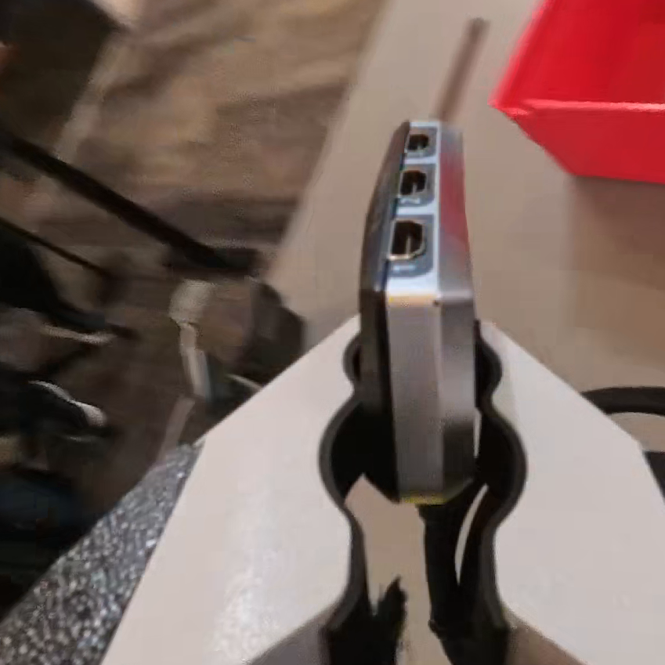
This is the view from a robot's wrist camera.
Input: Going by depth from the camera, is the spot at pixel [66, 525] the nearer one relative to the spot at pixel [400, 611]? Format: JSON
Output: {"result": false}
Input: What's the distance to the spot at pixel [587, 9] from the camera position? I need it in metres. Round it. Format: JSON
Output: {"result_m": 0.5}
Input: Looking at this photo, is the spot at pixel [89, 218] or the spot at pixel [281, 135] farther from where the picture was taken? Format: JSON
Output: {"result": "spot at pixel [89, 218]"}
Input: Depth reading at the spot at pixel [74, 112]? I need it in metres. Round it. Format: JSON
Output: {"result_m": 4.0}
Input: I need the actual distance from the spot at pixel [11, 603] to the spot at pixel [74, 112], not the on-screen one. I need it in metres. Round it. Format: JSON
Output: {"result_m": 2.9}
